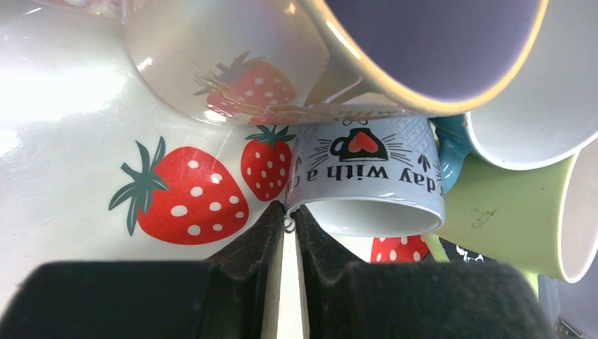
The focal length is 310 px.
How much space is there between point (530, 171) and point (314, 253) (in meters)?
0.129

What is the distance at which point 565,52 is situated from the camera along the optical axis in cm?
14.4

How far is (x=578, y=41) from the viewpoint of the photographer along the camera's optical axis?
142 mm

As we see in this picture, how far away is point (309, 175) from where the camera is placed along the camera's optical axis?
12.3cm

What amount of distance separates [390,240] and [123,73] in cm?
20.1

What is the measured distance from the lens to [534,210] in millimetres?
144

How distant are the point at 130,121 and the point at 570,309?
67.1 centimetres

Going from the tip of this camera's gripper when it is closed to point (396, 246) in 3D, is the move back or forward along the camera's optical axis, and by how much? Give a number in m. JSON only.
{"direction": "forward", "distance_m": 0.086}

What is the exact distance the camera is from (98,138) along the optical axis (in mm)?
124

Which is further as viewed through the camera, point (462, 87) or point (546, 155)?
point (546, 155)

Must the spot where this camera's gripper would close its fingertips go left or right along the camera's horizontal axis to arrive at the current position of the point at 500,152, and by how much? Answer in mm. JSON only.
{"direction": "right", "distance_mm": 90}

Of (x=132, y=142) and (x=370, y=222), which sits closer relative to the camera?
(x=132, y=142)

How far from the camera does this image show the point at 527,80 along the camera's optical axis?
0.151m

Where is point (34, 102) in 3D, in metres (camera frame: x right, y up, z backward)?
(-0.096, 0.026, -0.112)

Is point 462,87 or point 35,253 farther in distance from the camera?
point 35,253

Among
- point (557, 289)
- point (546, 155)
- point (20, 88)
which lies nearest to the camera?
point (20, 88)

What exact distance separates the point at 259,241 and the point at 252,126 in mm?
82

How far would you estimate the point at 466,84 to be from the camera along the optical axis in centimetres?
6.4

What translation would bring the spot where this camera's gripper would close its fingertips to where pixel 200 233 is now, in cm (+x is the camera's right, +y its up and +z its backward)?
(-4.4, -1.3, -0.2)

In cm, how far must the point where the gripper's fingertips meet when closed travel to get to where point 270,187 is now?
2.6

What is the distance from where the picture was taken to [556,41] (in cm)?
14.3

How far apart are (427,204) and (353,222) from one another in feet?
0.200

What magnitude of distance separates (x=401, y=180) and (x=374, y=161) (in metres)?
0.012

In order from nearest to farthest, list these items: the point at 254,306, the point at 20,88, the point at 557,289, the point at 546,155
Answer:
the point at 254,306, the point at 20,88, the point at 546,155, the point at 557,289

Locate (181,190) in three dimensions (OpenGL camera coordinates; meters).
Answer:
(-0.053, -0.008, -0.145)

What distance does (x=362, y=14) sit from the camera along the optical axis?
113 mm

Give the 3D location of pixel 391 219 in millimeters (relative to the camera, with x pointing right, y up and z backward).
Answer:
(50, -24, -155)
